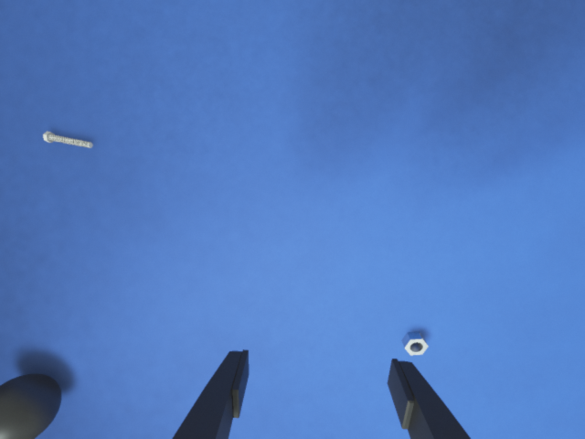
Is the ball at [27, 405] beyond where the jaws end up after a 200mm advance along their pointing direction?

No

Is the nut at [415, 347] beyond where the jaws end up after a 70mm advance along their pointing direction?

Yes

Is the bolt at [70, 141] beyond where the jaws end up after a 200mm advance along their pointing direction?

No

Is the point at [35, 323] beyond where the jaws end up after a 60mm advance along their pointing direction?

Yes

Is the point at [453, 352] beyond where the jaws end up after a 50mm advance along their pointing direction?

Yes

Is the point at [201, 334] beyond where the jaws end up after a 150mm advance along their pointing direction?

No

